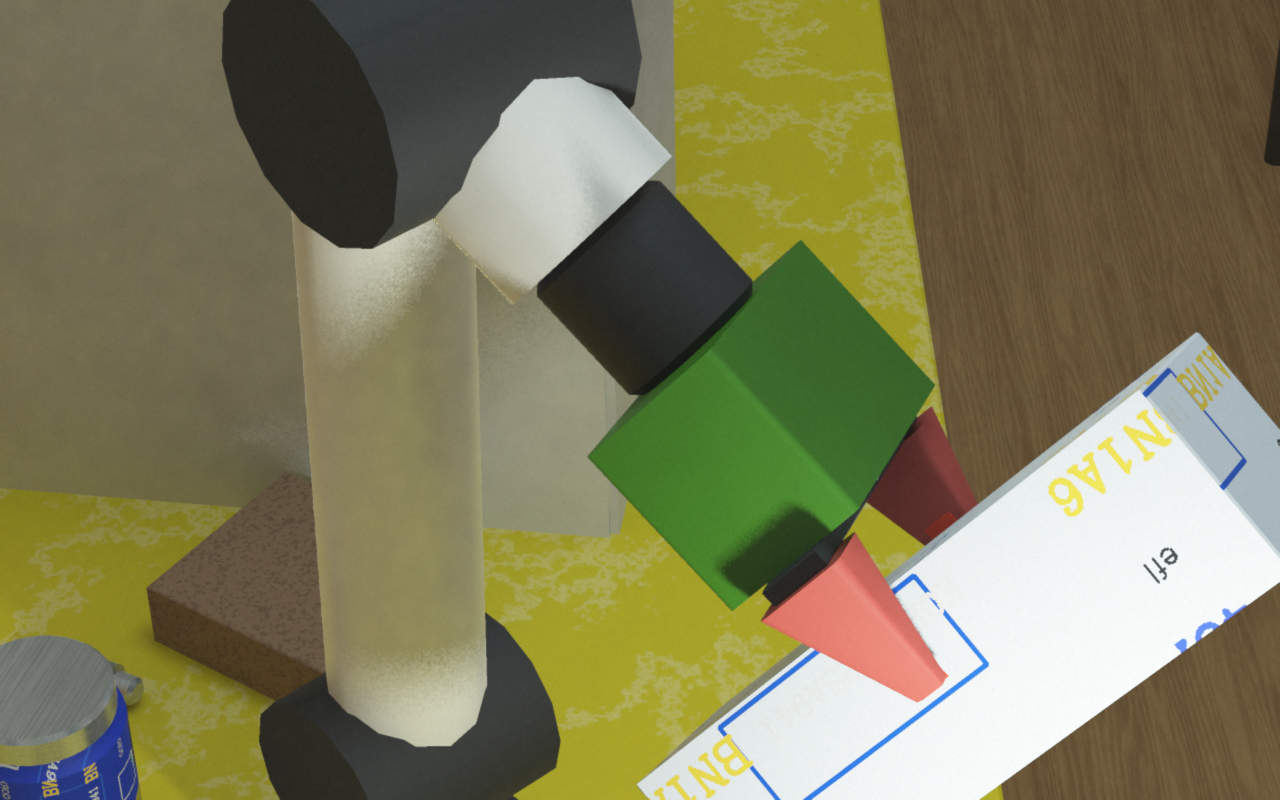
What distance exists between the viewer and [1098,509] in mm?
856

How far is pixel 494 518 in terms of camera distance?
152.0 centimetres

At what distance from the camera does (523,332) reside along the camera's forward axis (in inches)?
56.90

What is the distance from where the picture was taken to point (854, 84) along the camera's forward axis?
1.846 meters

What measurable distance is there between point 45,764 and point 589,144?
459 mm

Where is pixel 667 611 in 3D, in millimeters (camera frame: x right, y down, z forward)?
(13, 103, 1473)

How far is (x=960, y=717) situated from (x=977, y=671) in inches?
0.63

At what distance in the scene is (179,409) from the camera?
4.942 ft

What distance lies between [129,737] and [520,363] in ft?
0.992

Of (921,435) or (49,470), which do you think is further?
(49,470)

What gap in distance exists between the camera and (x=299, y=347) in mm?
1471

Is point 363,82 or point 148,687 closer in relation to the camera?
point 363,82

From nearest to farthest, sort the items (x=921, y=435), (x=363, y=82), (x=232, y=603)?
(x=363, y=82), (x=921, y=435), (x=232, y=603)

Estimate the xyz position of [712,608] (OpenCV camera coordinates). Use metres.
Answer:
(0.035, 0.101, 1.475)

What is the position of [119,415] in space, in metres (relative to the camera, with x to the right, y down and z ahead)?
(-0.260, 0.008, 1.514)

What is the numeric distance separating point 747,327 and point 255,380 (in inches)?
25.47

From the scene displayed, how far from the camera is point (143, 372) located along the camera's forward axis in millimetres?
1495

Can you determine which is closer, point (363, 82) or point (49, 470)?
point (363, 82)

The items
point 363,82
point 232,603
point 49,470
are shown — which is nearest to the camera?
point 363,82

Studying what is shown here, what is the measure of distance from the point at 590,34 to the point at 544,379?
583mm

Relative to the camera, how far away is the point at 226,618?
4.665 ft

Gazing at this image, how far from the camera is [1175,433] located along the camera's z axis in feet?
2.759

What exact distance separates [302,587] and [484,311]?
15.7cm
